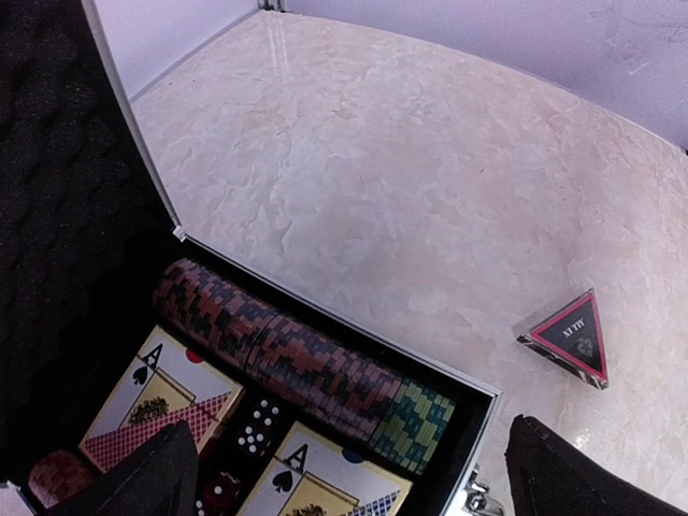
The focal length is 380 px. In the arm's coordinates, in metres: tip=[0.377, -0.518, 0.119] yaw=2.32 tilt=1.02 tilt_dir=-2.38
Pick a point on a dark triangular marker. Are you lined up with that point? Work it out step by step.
Dark triangular marker: pixel (567, 338)
Going straight down, the gripper lands at: (353, 458)
Offset right in the image: about 0.132 m
Offset up in the image: about 0.059 m
Image right, in the arm's axes = (cos(yaw), sin(yaw)) = (cos(2.32), sin(2.32)) = (-0.681, 0.732)
Image up, in the arm's axes = (-sin(yaw), cos(yaw)) = (-0.732, -0.681)
Move = offset right * image right + offset up * image up = 0.132 * (-0.681, 0.732) + 0.059 * (-0.732, -0.681) = (-0.133, 0.056) m
New position = tip + move = (0.377, -0.518) + (-0.133, 0.056) = (0.244, -0.462) m
Distance to move = sqrt((-0.133)^2 + 0.056^2) = 0.144 m
Lined up (within 0.02 m)? 0.144 >= 0.02, so no
